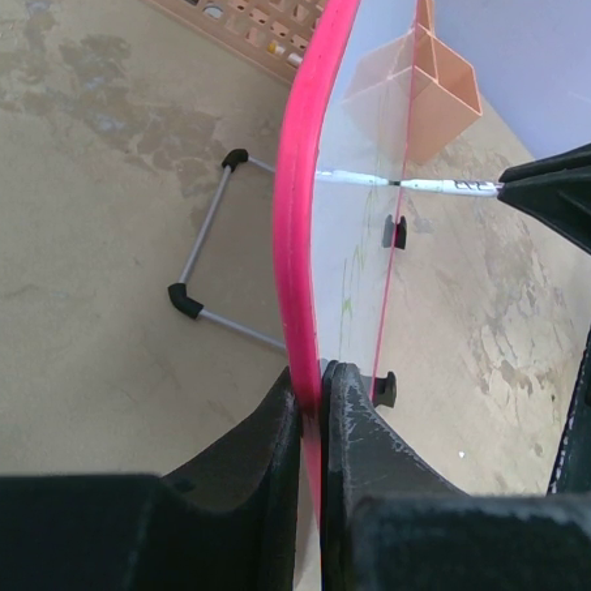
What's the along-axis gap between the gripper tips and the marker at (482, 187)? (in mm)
226 millimetres.
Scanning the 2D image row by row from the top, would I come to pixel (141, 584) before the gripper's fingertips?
No.
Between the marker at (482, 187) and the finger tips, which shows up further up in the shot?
The marker at (482, 187).
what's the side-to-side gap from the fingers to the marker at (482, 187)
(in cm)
Right 9.6 centimetres.
